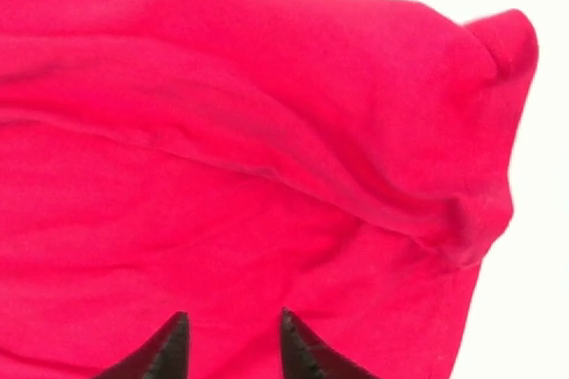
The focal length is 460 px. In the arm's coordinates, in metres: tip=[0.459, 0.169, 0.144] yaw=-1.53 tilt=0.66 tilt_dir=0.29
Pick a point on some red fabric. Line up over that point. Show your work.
Red fabric: at (99, 156)
Going straight down, the gripper lands at: (276, 242)
Error right in the picture ~ -0.099 m
Error up in the picture ~ 0.047 m
Picture right, in the arm's axes = (cos(yaw), sin(yaw)) = (cos(-1.53), sin(-1.53)) = (0.041, -0.999)
Picture up, in the arm's axes = (-sin(yaw), cos(yaw)) = (0.999, 0.041)
Move = error right * picture right + error up * picture up = -0.099 * (0.041, -0.999) + 0.047 * (0.999, 0.041) = (0.043, 0.101) m
Goal = tip + move = (0.459, 0.169) + (0.043, 0.101) = (0.502, 0.270) m
Distance to move = sqrt(0.043**2 + 0.101**2) = 0.110 m
Already lined up (within 0.02 m)? 0.110 >= 0.02, so no
